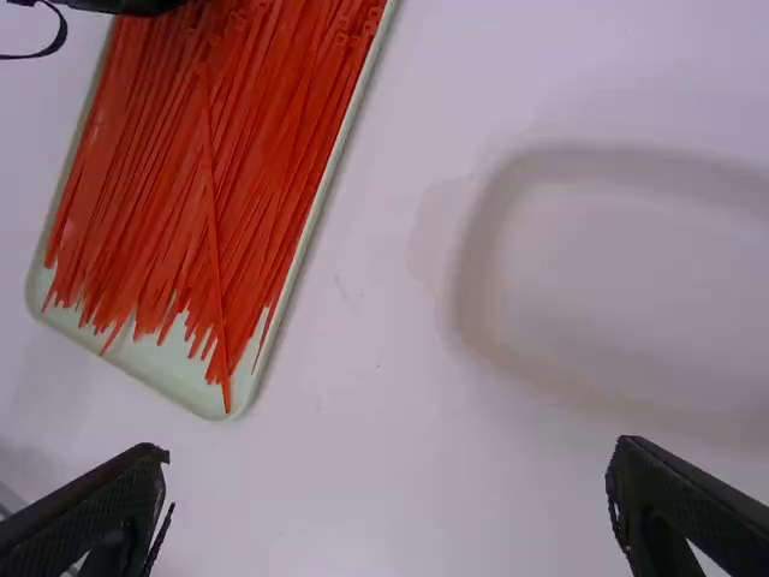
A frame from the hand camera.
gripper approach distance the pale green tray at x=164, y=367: 0.24 meters
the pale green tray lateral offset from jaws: Left 0.18 meters
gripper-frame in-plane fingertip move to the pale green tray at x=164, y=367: Left 0.18 meters; down 0.14 meters
